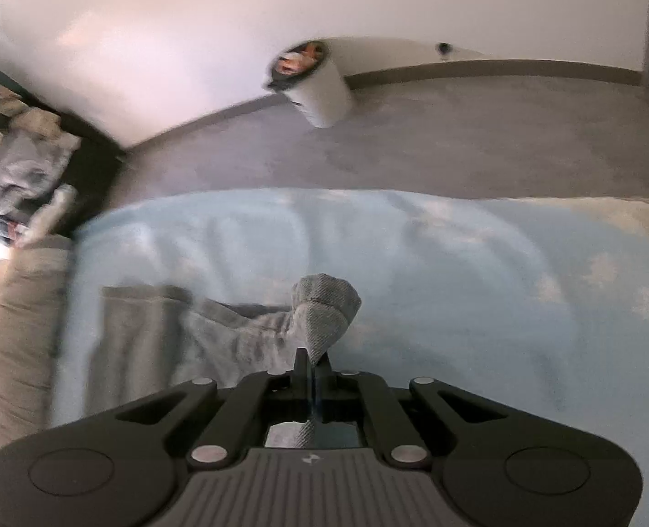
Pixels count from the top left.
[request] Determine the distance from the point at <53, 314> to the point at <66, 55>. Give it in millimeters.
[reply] ~1406 mm.
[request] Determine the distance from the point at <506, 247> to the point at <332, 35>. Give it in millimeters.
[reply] ~1055 mm.
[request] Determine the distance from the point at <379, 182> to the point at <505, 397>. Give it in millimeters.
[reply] ~852 mm.
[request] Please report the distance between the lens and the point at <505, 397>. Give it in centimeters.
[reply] ~19.2 cm.
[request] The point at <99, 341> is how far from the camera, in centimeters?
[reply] ~41.0 cm.
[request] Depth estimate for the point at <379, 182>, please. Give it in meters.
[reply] ~0.977 m.
